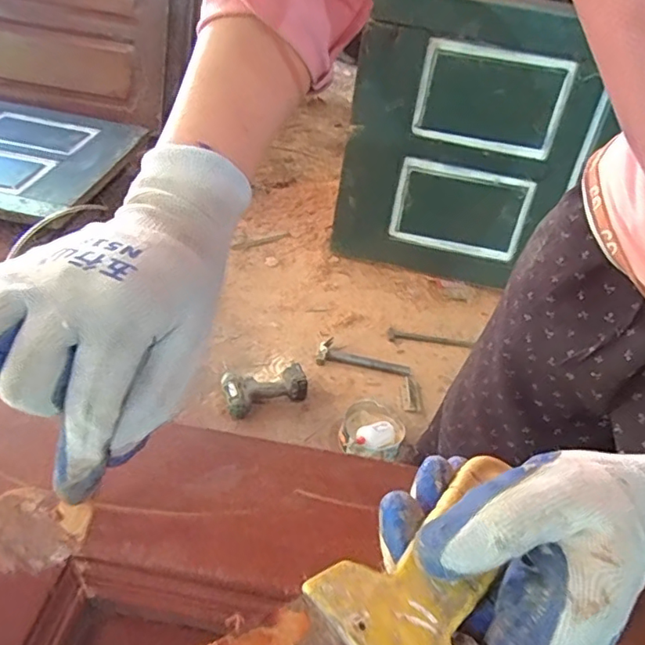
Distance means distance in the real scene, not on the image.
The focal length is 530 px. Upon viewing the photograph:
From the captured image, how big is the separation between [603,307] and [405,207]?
1.349 meters

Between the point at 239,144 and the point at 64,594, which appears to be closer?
the point at 64,594

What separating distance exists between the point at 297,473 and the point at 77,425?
0.394 feet

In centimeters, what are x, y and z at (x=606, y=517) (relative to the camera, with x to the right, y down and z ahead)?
(10.5, 7.2, 19.6)

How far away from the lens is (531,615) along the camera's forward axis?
179 millimetres

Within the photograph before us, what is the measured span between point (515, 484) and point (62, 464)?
7.13 inches

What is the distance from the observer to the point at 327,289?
1764mm

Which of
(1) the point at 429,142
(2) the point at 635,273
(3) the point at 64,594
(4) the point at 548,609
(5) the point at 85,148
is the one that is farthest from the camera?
(5) the point at 85,148

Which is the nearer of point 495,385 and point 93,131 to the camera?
point 495,385

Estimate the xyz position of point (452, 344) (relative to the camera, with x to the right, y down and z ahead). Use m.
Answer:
(0.393, 0.065, 1.607)

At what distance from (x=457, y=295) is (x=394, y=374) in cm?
47.0

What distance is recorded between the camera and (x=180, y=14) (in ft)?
7.423

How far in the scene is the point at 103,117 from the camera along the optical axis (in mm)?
2357

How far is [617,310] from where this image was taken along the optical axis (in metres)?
0.460

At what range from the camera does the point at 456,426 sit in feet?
2.086

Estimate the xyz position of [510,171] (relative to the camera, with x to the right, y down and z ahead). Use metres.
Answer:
(0.581, -0.467, 1.634)

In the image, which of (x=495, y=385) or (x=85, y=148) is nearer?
(x=495, y=385)

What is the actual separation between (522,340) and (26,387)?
45.1 centimetres

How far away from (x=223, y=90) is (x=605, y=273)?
35.8cm

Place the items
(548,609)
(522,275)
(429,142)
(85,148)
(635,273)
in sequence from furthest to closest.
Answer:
(85,148), (429,142), (522,275), (635,273), (548,609)

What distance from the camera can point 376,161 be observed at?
1698mm

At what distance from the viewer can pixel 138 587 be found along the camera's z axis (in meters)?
0.235

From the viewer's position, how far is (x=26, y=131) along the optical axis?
214.7 centimetres
